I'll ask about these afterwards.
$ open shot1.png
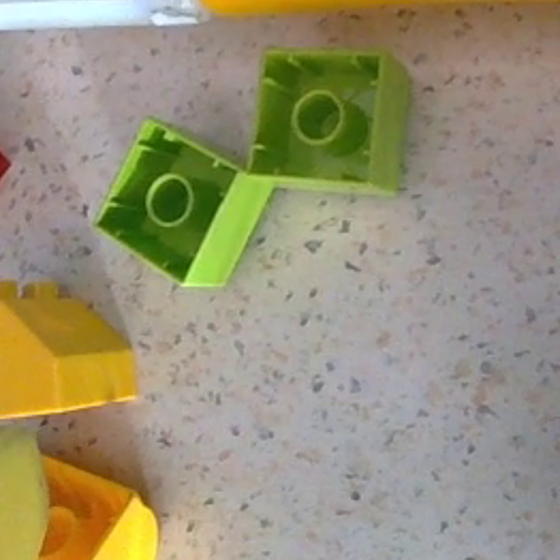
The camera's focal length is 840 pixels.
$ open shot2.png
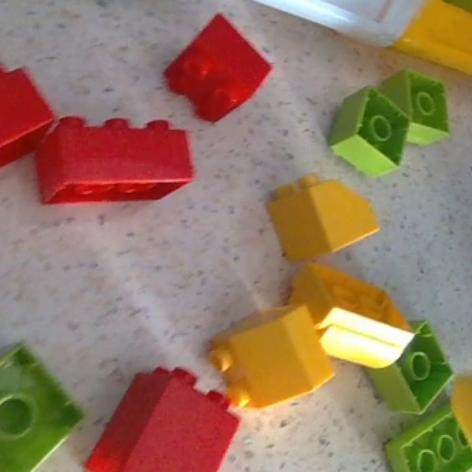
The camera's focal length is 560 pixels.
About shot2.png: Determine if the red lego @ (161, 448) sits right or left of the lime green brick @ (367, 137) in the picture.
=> left
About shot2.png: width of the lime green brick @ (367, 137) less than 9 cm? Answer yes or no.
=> yes
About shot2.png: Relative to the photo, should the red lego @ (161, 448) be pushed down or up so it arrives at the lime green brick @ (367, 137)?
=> up
